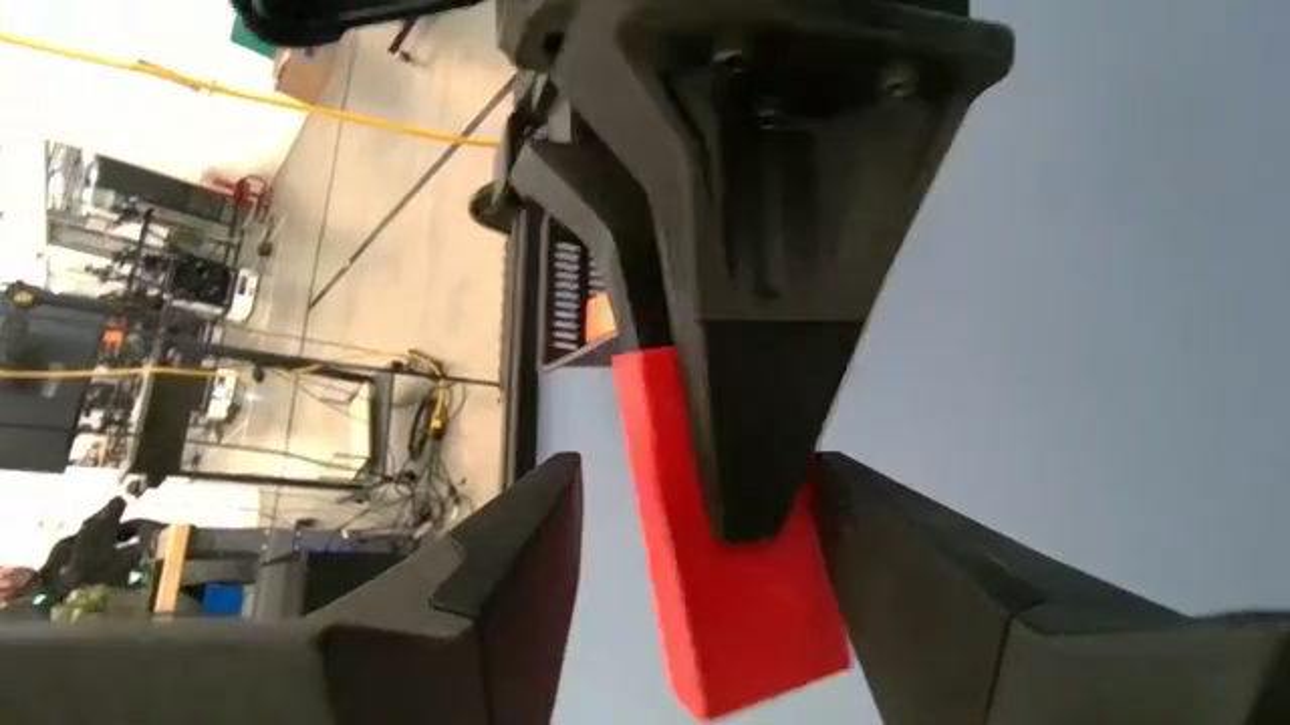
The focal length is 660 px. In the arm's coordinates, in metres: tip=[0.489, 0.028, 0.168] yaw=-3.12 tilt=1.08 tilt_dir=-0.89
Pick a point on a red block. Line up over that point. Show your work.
Red block: pixel (750, 621)
Spot straight below the gripper: (711, 481)
Error right in the picture: about 0.002 m
Error up in the picture: about -0.022 m
Picture right, in the arm's axes = (cos(yaw), sin(yaw)) = (cos(-3.12), sin(-3.12)) = (-1.000, -0.022)
Picture up, in the arm's axes = (-sin(yaw), cos(yaw)) = (0.022, -1.000)
Move = error right * picture right + error up * picture up = 0.002 * (-1.000, -0.022) + (-0.022) * (0.022, -1.000) = (-0.002, 0.022) m
New position = tip + move = (0.489, 0.028) + (-0.002, 0.022) = (0.487, 0.050) m
Distance to move = sqrt((-0.002)^2 + 0.022^2) = 0.022 m
Lined up before the move (within 0.02 m)? 0.022 >= 0.02, so no
